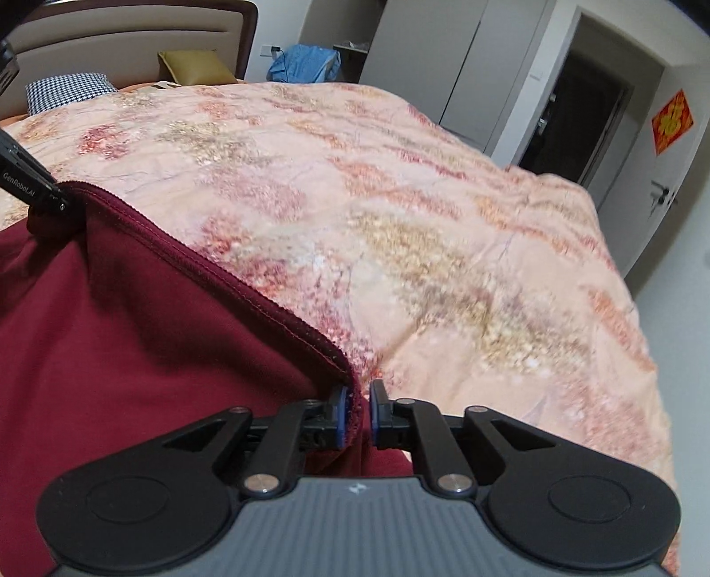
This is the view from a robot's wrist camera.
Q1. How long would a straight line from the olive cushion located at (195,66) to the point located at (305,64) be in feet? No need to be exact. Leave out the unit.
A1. 4

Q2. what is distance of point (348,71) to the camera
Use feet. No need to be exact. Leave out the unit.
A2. 8

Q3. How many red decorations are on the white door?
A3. Just one

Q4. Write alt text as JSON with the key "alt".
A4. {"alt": "Grippers holding dark red fabric beside a bed with a floral cover"}

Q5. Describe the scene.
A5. A black and grey gripper holds the edge of a dark red piece of fabric in front of a bed with a pale pink floral cover, and another gripper holds the fabric at the left. Behind the bed are a padded headboard, a pale cabinet and an open door with a red and gold decoration.

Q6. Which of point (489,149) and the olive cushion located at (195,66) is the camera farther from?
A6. point (489,149)

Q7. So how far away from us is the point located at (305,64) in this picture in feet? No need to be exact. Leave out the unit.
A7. 7

